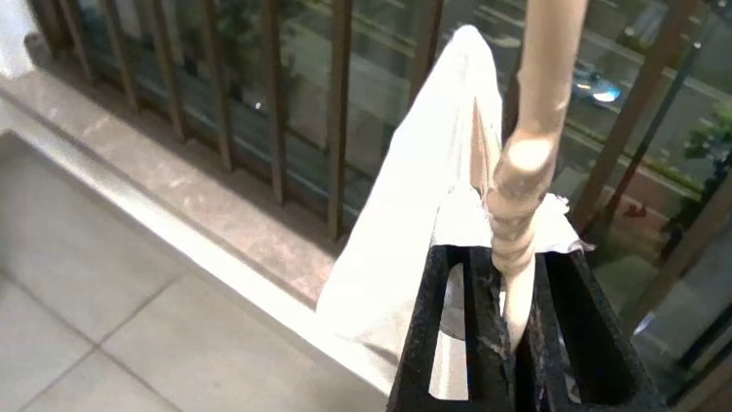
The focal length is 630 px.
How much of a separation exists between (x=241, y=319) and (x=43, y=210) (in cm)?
57.2

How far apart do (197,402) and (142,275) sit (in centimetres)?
34.1

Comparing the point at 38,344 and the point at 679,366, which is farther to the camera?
the point at 38,344

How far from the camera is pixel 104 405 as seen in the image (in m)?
1.301

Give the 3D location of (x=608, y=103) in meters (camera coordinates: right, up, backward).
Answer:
(0.271, 0.115, -0.683)

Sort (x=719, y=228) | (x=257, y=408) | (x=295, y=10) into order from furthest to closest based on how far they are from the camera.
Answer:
(x=257, y=408), (x=295, y=10), (x=719, y=228)

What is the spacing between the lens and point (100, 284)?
1484 millimetres

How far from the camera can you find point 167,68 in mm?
1237

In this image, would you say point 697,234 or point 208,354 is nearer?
point 697,234

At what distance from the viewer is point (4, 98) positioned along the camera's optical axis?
1.544 m

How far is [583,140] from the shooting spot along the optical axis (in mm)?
736

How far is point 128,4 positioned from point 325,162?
472 mm

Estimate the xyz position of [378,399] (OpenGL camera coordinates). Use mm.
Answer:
(26, -402, -1302)

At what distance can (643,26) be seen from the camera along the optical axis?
604 mm

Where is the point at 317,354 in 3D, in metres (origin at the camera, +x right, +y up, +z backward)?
(-0.099, -0.311, -1.334)

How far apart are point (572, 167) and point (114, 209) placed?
3.881 feet

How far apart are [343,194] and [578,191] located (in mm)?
464

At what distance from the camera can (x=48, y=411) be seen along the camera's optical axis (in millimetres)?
1295

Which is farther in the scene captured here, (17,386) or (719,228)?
(17,386)

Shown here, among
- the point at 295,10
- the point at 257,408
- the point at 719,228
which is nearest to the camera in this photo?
the point at 719,228

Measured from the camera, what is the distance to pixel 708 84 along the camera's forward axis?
0.594m

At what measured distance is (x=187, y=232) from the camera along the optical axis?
1.520m

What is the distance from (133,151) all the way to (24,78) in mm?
345
